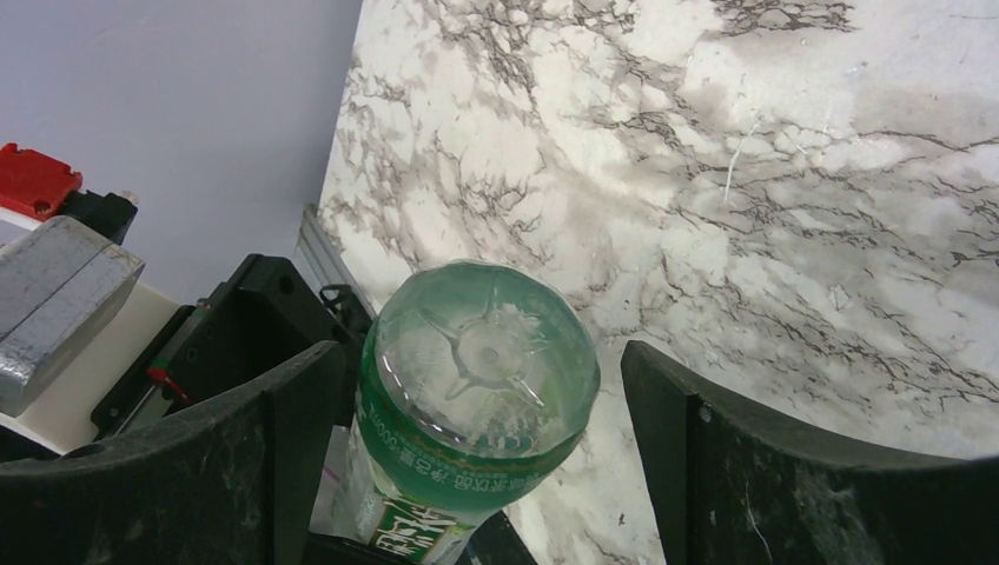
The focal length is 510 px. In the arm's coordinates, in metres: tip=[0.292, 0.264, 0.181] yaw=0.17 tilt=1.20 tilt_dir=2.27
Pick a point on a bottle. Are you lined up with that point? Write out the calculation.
Bottle: pixel (480, 377)
Going straight down, the gripper lands at: (479, 348)
Offset right in the picture ≈ 0.019 m
Offset up in the picture ≈ -0.005 m
Picture right, in the arm's axes = (cos(yaw), sin(yaw)) = (cos(0.17), sin(0.17)) = (0.986, 0.169)
Picture up, in the arm's axes = (-sin(yaw), cos(yaw)) = (-0.169, 0.986)
Move = offset right × picture right + offset up × picture up = 0.019 × (0.986, 0.169) + (-0.005) × (-0.169, 0.986) = (0.020, -0.002) m
Target = tip + move = (0.292, 0.264) + (0.020, -0.002) = (0.312, 0.262) m
Distance to move = √(0.020² + (-0.002)²) = 0.02010 m
Lined up (within 0.02 m)? 0.02010 ≥ 0.02, so no
